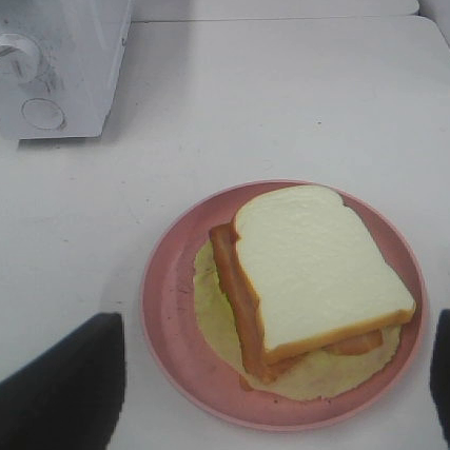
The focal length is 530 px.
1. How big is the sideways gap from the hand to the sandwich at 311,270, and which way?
27 mm to the right
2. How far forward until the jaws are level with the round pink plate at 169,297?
Roughly 256 mm
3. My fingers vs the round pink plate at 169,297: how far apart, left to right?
80 mm to the left
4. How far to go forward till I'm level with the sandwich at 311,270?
Roughly 232 mm
